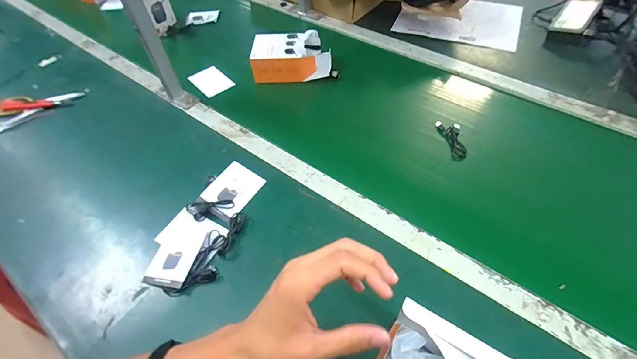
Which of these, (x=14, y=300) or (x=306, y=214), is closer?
(x=306, y=214)

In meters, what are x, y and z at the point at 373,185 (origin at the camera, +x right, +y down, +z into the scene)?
(0.136, 0.016, 0.857)

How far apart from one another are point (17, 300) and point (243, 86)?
80.2cm

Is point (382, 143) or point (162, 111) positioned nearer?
point (162, 111)

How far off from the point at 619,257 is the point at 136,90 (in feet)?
3.331

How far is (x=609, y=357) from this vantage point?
0.407 m

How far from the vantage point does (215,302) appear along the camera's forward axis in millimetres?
490

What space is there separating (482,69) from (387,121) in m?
0.228

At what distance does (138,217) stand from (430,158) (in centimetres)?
62.8

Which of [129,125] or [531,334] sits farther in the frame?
[129,125]

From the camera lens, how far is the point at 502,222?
2.559ft

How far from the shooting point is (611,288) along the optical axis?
63.7cm

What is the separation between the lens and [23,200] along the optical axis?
23.03 inches

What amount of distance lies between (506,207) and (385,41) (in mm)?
478

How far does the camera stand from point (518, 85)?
713 millimetres

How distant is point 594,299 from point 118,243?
84.2cm

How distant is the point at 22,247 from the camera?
1.745 ft

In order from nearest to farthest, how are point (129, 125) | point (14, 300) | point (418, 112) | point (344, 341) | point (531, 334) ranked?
point (344, 341), point (531, 334), point (129, 125), point (418, 112), point (14, 300)

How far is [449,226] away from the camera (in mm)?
826

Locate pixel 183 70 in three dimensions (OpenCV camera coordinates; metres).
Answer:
(-0.357, -0.289, 0.909)

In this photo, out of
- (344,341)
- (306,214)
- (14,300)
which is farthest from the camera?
(14,300)

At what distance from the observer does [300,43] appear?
733 millimetres

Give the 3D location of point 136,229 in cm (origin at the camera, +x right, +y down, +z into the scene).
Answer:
(-28.6, 7.8, 54.0)
